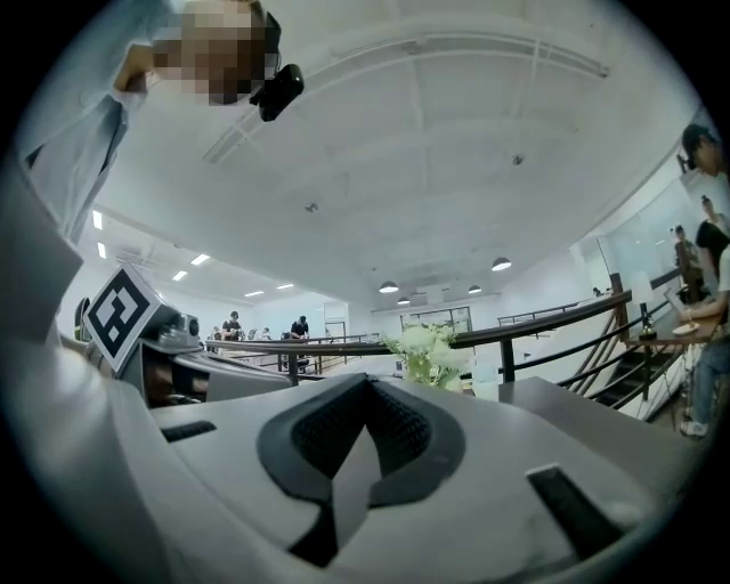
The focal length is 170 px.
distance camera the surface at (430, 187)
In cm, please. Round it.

295 cm

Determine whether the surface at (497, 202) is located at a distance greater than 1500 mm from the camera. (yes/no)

yes

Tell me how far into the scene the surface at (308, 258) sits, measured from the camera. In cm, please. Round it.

378 cm

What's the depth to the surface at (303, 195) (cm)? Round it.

290 cm

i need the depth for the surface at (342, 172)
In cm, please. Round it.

259 cm

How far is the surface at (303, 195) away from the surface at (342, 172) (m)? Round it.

0.86 m

